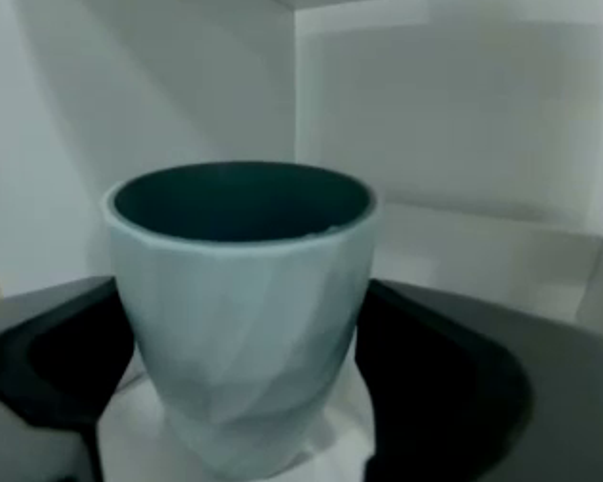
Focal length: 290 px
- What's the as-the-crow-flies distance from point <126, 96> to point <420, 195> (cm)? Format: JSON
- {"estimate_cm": 21.7}
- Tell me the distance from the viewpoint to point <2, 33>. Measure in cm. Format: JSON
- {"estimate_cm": 4.4}
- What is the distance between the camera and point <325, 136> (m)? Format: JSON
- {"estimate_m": 0.238}
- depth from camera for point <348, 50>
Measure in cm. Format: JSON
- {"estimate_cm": 20.0}
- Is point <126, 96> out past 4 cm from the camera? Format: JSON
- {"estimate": true}
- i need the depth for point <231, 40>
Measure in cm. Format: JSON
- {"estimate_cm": 13.9}
